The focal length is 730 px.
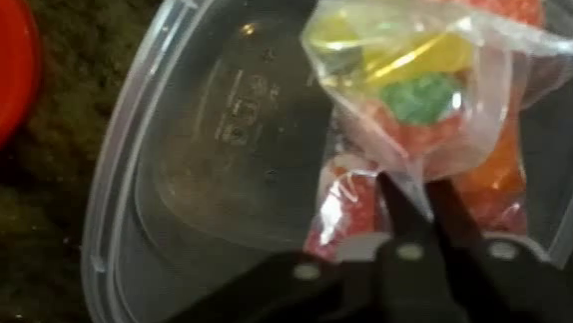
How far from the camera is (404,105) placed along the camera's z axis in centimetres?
15.0

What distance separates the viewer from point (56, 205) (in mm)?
287

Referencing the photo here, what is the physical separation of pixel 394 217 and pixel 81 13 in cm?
16.6

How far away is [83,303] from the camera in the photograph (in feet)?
1.001

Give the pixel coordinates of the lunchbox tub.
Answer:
(216,184)

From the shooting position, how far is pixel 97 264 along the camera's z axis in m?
0.209

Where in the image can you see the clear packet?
[415, 83]

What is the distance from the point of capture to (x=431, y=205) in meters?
0.152

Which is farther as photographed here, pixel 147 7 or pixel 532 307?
pixel 147 7

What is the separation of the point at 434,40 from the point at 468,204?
0.037 meters

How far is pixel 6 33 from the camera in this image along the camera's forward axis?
0.248 meters

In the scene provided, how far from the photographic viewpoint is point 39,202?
11.21 inches

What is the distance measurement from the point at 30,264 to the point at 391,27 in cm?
20.1

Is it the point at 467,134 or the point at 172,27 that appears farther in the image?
the point at 172,27

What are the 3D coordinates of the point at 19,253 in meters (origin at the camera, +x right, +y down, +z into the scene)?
(-0.106, 0.036, 0.290)

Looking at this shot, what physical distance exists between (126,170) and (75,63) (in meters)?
0.087

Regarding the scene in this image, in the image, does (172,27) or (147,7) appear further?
(147,7)

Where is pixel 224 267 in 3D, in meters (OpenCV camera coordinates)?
(-0.020, 0.034, 0.236)

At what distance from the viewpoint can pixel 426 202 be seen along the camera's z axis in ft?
0.502
